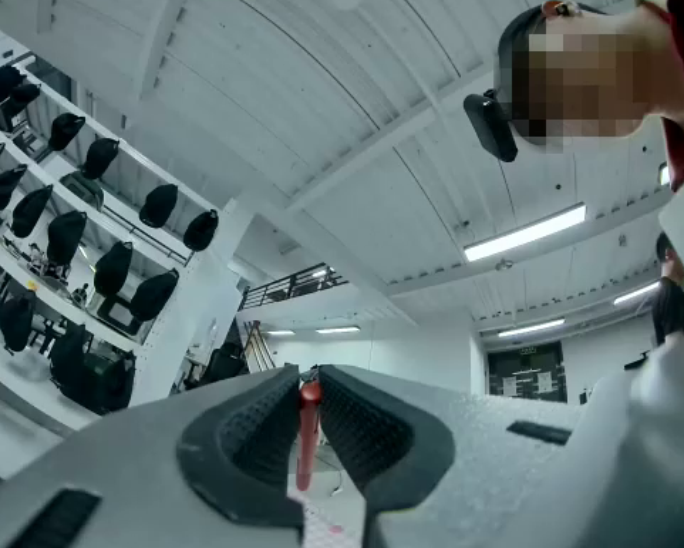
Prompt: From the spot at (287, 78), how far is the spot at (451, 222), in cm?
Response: 206.6 cm

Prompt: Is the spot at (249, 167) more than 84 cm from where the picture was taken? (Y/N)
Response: Y

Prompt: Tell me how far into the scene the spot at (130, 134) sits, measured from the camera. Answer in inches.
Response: 105.4 in

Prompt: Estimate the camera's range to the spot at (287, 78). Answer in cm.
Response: 121.9 cm

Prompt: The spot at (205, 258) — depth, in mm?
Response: 1383 mm

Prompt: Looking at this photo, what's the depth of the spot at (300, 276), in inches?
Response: 217.3 in

